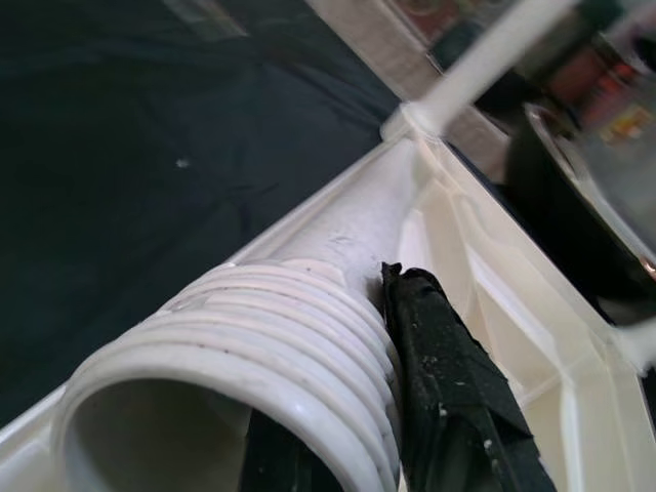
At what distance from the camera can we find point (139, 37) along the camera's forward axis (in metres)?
0.229

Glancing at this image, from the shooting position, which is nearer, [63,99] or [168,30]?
[63,99]

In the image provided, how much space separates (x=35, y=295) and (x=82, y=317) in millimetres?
15

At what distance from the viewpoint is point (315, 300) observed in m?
0.068

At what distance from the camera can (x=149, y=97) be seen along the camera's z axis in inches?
8.18

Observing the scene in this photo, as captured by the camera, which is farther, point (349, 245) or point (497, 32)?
point (497, 32)

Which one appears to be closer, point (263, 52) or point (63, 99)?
point (63, 99)

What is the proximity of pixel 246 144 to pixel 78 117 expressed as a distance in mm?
85

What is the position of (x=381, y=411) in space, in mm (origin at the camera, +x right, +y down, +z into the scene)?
(8, 25, 61)

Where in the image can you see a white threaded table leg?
(309, 306)

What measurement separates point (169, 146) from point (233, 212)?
0.044 m

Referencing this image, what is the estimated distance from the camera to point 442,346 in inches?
2.63

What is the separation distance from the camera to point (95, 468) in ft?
0.205

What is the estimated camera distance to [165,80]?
0.223 meters

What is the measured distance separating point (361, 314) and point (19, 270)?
0.399 ft

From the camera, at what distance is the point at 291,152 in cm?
25.8

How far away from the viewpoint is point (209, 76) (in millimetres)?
250

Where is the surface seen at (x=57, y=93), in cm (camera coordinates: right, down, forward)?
(-11.4, -6.2, 17.4)
